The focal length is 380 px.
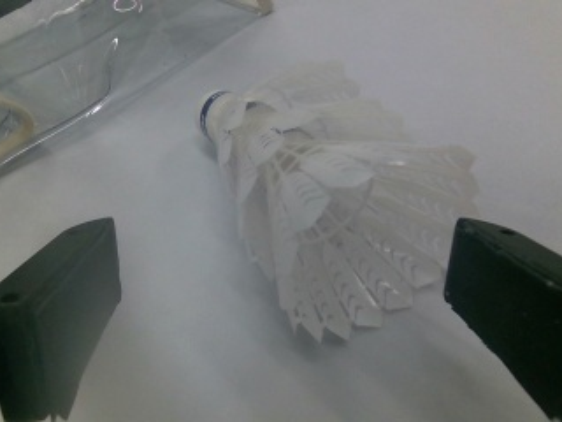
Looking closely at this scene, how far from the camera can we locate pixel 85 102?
0.785 ft

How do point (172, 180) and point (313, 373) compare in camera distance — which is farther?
point (172, 180)

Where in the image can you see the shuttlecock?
(332, 203)

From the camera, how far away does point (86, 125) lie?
22.5cm

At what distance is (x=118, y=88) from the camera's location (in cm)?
24.5

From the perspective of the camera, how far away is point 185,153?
0.634 feet

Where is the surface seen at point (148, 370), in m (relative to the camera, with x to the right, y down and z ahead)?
(-0.045, 0.054, 0.125)

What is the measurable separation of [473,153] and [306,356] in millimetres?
107

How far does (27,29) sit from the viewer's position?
34.1 centimetres

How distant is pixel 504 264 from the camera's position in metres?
0.079

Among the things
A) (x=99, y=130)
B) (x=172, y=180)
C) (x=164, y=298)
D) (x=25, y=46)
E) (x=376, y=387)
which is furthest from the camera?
(x=25, y=46)

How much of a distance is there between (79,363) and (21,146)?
19.0 centimetres

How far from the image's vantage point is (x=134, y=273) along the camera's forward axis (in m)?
0.151

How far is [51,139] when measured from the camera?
222mm

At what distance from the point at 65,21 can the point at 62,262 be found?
1.180 ft

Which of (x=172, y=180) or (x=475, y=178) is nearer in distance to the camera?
(x=475, y=178)

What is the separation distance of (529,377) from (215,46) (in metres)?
0.249

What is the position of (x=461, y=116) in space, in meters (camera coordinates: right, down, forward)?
(0.080, -0.042, 0.178)
